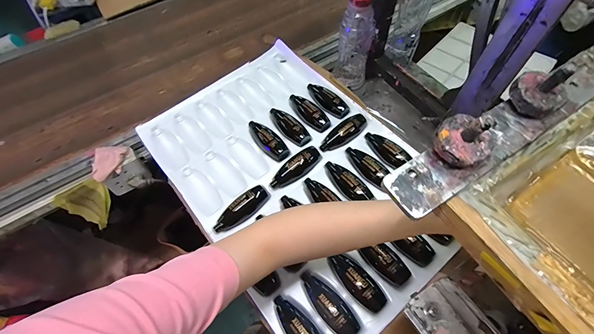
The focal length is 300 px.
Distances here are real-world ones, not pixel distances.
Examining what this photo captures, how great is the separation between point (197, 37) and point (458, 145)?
0.854m

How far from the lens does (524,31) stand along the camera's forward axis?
0.350 m

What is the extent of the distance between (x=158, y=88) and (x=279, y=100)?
350 mm

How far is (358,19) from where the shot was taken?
1.761ft

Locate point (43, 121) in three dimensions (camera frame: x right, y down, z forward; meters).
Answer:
(-0.608, -0.110, 0.717)

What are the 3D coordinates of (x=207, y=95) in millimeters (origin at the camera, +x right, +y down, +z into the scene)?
(-191, -152, 639)

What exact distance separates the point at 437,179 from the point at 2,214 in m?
0.819

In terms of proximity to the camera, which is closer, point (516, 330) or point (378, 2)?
point (516, 330)

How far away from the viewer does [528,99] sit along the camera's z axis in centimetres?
19.4

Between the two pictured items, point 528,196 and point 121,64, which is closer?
point 528,196

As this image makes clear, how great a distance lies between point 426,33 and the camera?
1.176 meters

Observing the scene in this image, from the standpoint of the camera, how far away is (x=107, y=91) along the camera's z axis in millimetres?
759

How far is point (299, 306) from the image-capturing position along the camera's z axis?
0.428 meters

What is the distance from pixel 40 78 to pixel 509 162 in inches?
41.51

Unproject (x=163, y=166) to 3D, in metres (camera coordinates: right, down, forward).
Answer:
(-0.249, -0.002, 0.559)

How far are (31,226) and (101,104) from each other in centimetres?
31.7

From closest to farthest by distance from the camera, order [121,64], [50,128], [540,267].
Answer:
[540,267] < [50,128] < [121,64]

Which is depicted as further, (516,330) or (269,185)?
(269,185)

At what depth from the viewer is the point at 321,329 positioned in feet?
1.352

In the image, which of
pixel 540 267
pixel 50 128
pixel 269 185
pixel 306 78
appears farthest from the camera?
pixel 50 128

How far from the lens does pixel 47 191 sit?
63.5 centimetres

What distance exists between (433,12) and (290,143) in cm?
72.8

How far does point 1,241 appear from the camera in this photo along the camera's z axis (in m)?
0.651
